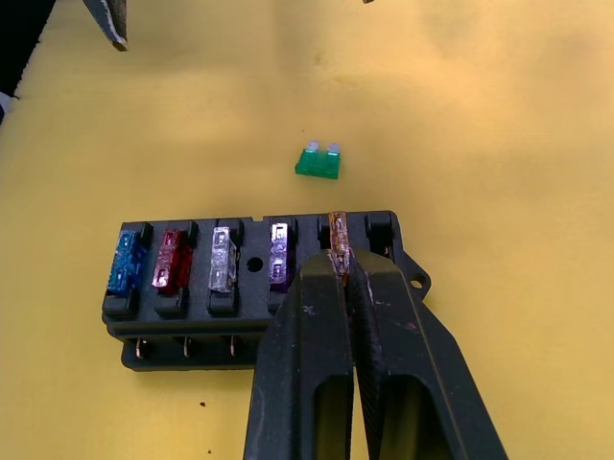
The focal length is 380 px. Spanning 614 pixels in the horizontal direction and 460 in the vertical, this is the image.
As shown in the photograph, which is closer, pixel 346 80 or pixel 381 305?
pixel 381 305

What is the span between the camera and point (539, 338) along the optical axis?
0.120m

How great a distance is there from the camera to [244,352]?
121 mm

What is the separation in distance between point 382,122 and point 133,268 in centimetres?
12.0

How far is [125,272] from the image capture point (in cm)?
11.6

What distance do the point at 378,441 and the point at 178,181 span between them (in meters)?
0.131

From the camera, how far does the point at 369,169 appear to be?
0.158 m

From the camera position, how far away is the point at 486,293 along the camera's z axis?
12.9 cm

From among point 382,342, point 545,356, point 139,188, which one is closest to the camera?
point 382,342

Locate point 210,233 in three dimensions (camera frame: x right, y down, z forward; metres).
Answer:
(-0.033, 0.001, 0.127)

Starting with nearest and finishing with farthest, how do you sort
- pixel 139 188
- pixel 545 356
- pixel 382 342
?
pixel 382 342
pixel 545 356
pixel 139 188

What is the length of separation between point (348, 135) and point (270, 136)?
0.035 meters

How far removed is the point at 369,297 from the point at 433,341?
0.014 m

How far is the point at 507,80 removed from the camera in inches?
7.01

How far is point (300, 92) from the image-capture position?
0.598ft

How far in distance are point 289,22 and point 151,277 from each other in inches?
6.39

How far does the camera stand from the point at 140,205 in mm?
157

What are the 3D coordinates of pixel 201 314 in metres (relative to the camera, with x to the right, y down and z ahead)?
(-0.032, 0.026, 0.114)

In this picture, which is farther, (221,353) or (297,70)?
(297,70)

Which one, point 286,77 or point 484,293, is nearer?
point 484,293

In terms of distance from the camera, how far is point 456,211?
0.145m

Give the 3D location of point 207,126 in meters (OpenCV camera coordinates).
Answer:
(-0.046, -0.048, 0.175)

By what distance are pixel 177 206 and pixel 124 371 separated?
0.065 meters
